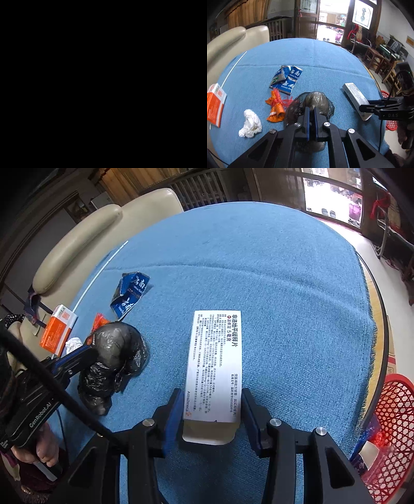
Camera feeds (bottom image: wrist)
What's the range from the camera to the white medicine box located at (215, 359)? 128 mm
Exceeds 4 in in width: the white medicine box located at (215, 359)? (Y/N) N
